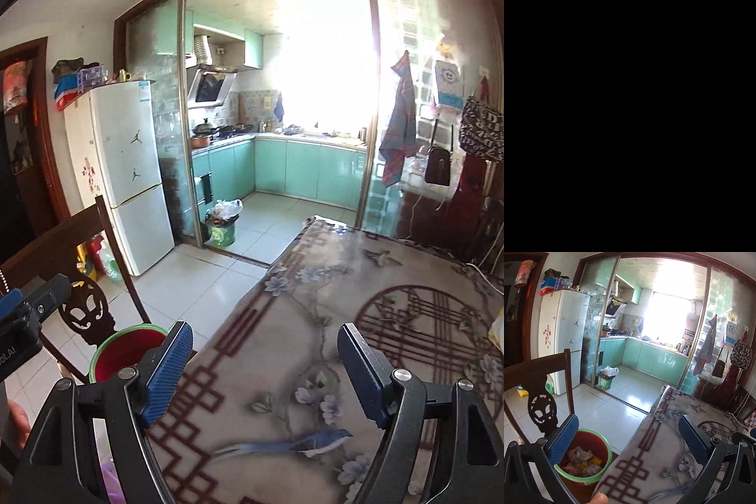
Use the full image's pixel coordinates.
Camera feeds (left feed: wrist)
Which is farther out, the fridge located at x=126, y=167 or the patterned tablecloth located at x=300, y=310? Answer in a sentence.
The fridge is more distant.

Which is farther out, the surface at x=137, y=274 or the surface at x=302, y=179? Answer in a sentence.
The surface at x=302, y=179 is more distant.

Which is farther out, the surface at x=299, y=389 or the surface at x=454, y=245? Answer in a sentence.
The surface at x=454, y=245 is more distant.

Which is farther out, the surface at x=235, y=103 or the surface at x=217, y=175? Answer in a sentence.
The surface at x=235, y=103 is more distant.

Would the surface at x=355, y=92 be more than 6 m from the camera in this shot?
No

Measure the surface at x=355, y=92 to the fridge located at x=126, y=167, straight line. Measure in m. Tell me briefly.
Around 2.66 m.

